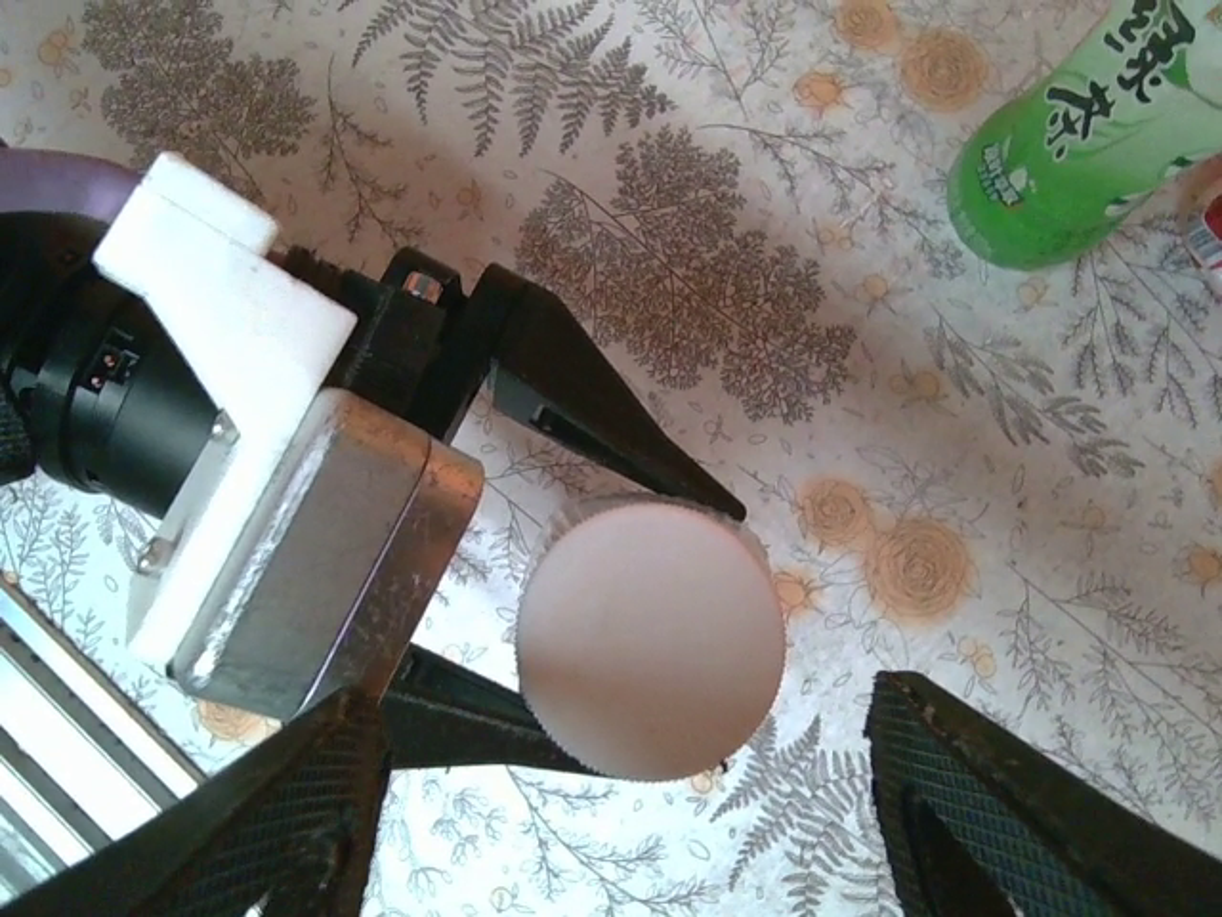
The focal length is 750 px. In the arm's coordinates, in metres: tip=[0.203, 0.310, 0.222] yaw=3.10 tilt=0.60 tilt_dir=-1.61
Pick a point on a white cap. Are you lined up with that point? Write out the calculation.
White cap: at (650, 640)
Where the gripper would land if lowered vertically: (629, 705)
Offset right in the picture ≈ 0.003 m
Offset up in the picture ≈ 0.008 m
Picture right, in the arm's axes = (cos(yaw), sin(yaw)) = (cos(3.10), sin(3.10)) = (-0.999, 0.042)
Picture up, in the arm's axes = (-sin(yaw), cos(yaw)) = (-0.042, -0.999)
Move = offset right × picture right + offset up × picture up = 0.003 × (-0.999, 0.042) + 0.008 × (-0.042, -0.999) = (-0.003, -0.008) m
New position = tip + move = (0.203, 0.310) + (-0.003, -0.008) = (0.200, 0.302) m
Length of the move = √((-0.003)² + (-0.008)²) = 0.009 m
Lined up (within 0.02 m)? 0.009 < 0.02, so yes
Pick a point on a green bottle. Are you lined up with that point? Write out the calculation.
Green bottle: at (1098, 134)
Where the gripper would land if lowered vertically: (629, 705)
Offset right in the picture ≈ 0.149 m
Offset up in the picture ≈ 0.148 m
Picture right, in the arm's axes = (cos(yaw), sin(yaw)) = (cos(3.10), sin(3.10)) = (-0.999, 0.042)
Picture up, in the arm's axes = (-sin(yaw), cos(yaw)) = (-0.042, -0.999)
Move = offset right × picture right + offset up × picture up = 0.149 × (-0.999, 0.042) + 0.148 × (-0.042, -0.999) = (-0.155, -0.142) m
New position = tip + move = (0.203, 0.310) + (-0.155, -0.142) = (0.048, 0.168) m
Length of the move = √((-0.155)² + (-0.142)²) = 0.210 m
Lined up (within 0.02 m)? 0.210 ≥ 0.02, so no
